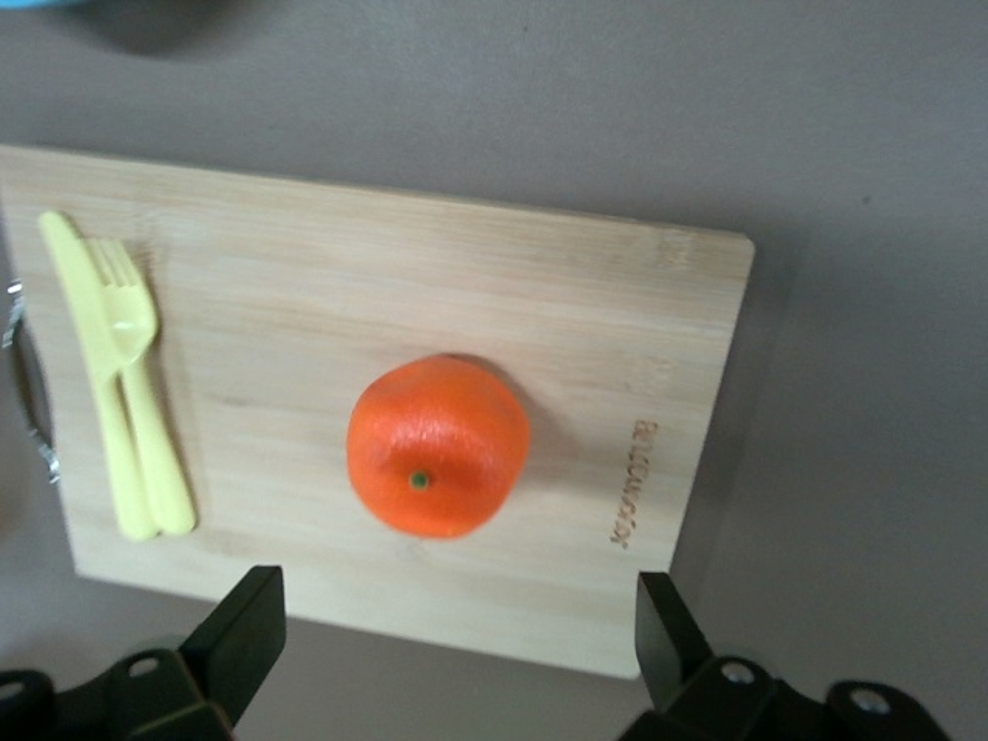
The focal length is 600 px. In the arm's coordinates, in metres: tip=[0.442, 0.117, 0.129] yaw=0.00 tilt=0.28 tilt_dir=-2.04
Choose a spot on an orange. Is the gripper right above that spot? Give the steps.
Orange: at (439, 448)
Going straight down, the gripper lands at: (495, 475)
Error right in the image: about -0.021 m
Error up in the image: about 0.013 m
Image right, in the arm's axes = (cos(yaw), sin(yaw)) = (cos(0.00), sin(0.00)) = (1.000, 0.000)
Image up, in the arm's axes = (-sin(yaw), cos(yaw)) = (0.000, 1.000)
Move = error right * image right + error up * image up = -0.021 * (1.000, 0.000) + 0.013 * (0.000, 1.000) = (-0.021, 0.013) m
Goal = tip + move = (0.442, 0.117) + (-0.021, 0.013) = (0.421, 0.130) m
Distance to move = sqrt((-0.021)^2 + 0.013^2) = 0.025 m
Lined up (within 0.02 m)? 0.025 >= 0.02, so no
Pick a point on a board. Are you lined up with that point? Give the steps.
Board: at (386, 264)
Going straight down, the gripper lands at: (495, 475)
Error right in the image: about -0.052 m
Error up in the image: about 0.075 m
Image right, in the arm's axes = (cos(yaw), sin(yaw)) = (cos(0.00), sin(0.00)) = (1.000, 0.000)
Image up, in the arm's axes = (-sin(yaw), cos(yaw)) = (0.000, 1.000)
Move = error right * image right + error up * image up = -0.052 * (1.000, 0.000) + 0.075 * (0.000, 1.000) = (-0.052, 0.075) m
Goal = tip + move = (0.442, 0.117) + (-0.052, 0.075) = (0.390, 0.192) m
Distance to move = sqrt((-0.052)^2 + 0.075^2) = 0.091 m
Lined up (within 0.02 m)? 0.091 >= 0.02, so no
